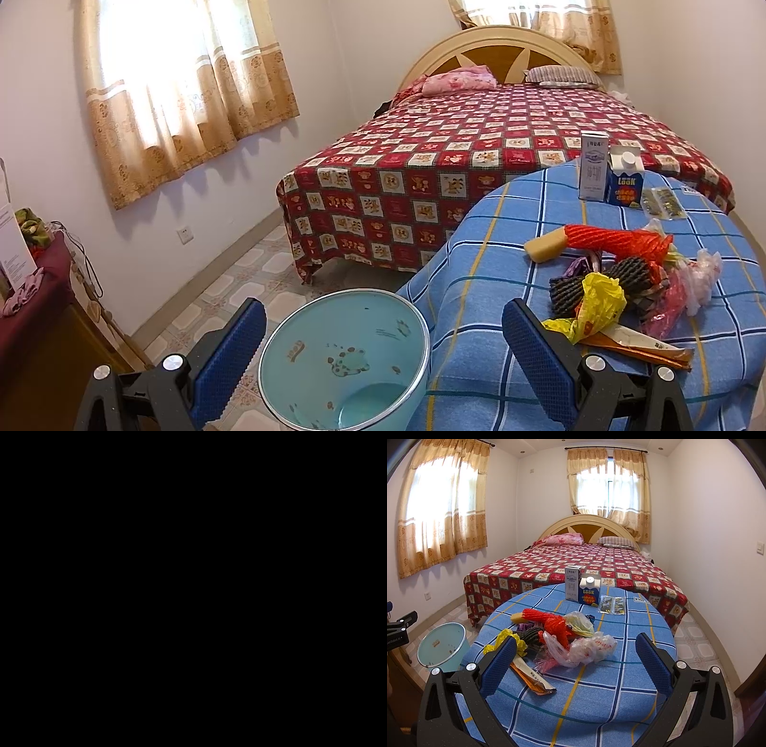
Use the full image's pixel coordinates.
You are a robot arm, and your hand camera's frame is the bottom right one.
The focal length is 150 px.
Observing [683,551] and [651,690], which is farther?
[683,551]

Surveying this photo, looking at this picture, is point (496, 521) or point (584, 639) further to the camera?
point (496, 521)

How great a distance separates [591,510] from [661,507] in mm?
1367

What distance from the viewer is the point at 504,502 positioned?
2.200m

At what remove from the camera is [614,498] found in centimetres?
219.9

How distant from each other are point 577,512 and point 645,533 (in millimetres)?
1315

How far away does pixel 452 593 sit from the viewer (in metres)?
1.531

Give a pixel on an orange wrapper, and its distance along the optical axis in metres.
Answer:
(531, 678), 0.219 metres

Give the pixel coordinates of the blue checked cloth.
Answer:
(600, 695)

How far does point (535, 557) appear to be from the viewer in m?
1.404

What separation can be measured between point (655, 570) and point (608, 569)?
0.485 meters

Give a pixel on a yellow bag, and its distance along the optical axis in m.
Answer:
(520, 645), 0.282 m

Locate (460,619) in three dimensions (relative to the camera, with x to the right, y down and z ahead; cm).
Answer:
(-137.7, 29.9, 134.9)

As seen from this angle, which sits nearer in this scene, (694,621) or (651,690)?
(651,690)

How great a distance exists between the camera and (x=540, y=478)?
2.275 m

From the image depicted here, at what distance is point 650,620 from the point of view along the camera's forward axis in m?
0.425

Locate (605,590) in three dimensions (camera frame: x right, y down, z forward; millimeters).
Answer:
(132, -18, 629)

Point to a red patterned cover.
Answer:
(593, 564)

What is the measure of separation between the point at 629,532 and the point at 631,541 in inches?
13.78

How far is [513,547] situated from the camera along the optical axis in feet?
9.284

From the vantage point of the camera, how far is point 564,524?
2.561m
